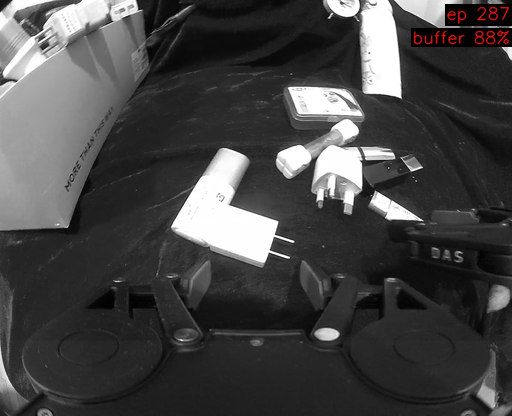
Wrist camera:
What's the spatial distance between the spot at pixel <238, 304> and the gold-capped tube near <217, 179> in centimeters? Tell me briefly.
Close to 9.3 cm.

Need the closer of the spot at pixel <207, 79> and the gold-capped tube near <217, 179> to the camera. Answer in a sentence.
That's the gold-capped tube near <217, 179>.

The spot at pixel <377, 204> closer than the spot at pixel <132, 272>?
no

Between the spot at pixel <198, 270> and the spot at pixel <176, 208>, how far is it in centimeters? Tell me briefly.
Close to 7.7 cm.

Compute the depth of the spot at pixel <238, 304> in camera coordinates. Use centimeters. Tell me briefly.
About 14.4 cm.

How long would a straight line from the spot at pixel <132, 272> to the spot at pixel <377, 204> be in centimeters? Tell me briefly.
Approximately 19.9 cm.

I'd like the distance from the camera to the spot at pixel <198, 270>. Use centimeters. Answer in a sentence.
It's 11.5 cm away.

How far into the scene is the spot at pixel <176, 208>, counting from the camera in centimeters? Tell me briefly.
Depth: 17.7 cm.

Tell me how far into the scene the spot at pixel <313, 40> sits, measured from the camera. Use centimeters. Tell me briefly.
Roughly 28.1 cm from the viewpoint.

